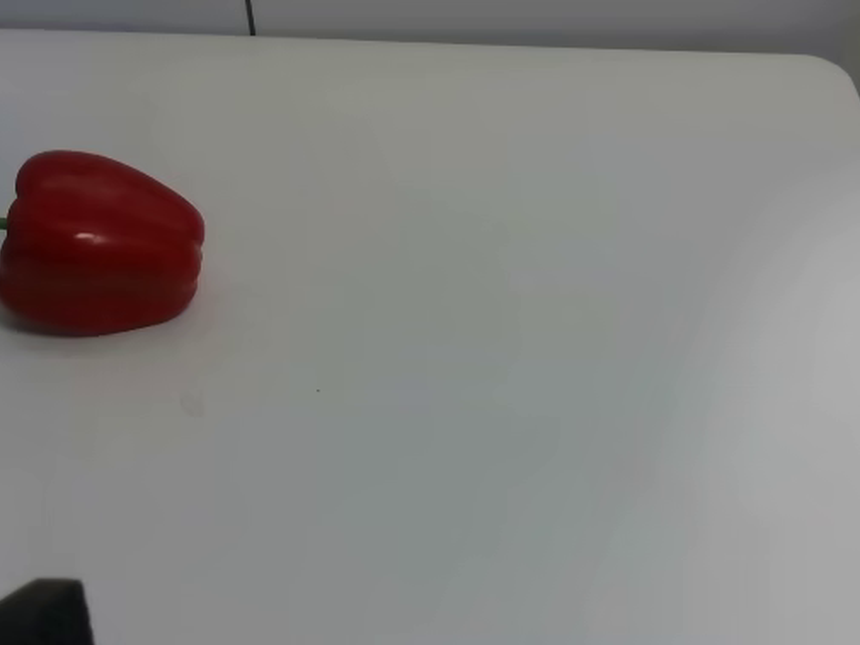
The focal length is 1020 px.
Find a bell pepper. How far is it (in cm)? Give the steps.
Position in the image: (97, 240)
Opposite edges: (75, 336), (101, 156)
Size in pixels = √((101 - 75)² + (336 - 156)²) = 182 px
Physical size ≈ 8.4 cm
Distance from the camera = focal length · physical size / size in pixels = 1020 · 8.4 / 182 = 47.1 cm
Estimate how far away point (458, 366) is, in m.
0.501
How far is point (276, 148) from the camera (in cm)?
59.9
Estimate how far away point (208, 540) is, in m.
0.430
